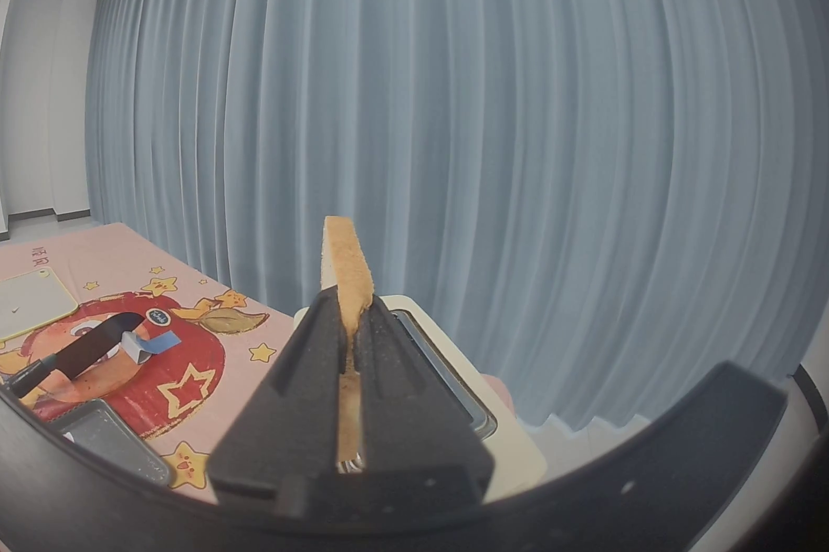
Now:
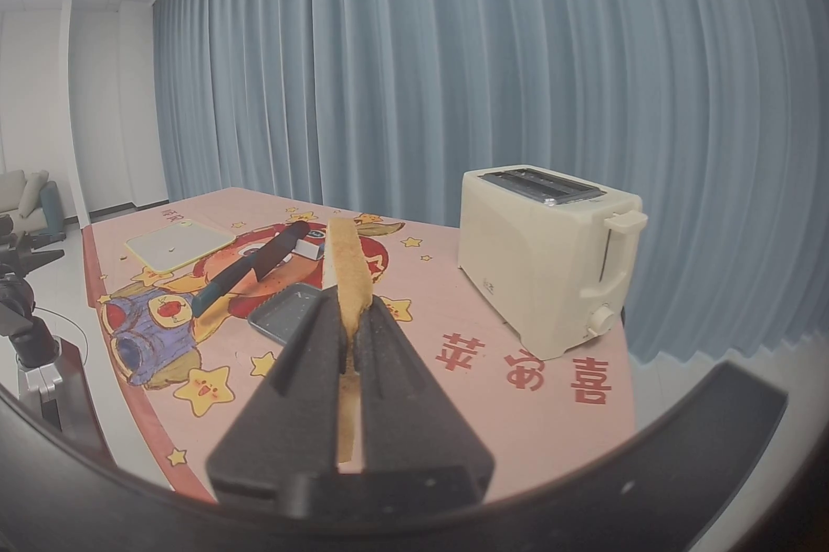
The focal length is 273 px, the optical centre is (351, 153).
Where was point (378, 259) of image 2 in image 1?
[207, 378]
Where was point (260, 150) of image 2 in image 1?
[172, 173]
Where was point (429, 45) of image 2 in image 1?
[349, 78]
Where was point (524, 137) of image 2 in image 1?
[448, 195]
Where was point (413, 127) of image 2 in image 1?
[325, 171]
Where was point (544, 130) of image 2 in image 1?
[472, 191]
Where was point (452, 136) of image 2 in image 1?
[366, 187]
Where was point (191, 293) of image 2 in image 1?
[10, 376]
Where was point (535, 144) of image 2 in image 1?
[460, 205]
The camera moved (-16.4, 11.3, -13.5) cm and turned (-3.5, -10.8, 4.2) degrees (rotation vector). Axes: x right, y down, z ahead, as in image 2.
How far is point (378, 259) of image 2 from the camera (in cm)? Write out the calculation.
In image 1: (207, 378)
Lens distortion: too large to triangulate
Depth by eye ≈ 46.5 cm
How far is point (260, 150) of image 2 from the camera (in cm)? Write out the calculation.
In image 1: (172, 173)
Lens distortion: too large to triangulate
Depth by eye ≈ 178.9 cm
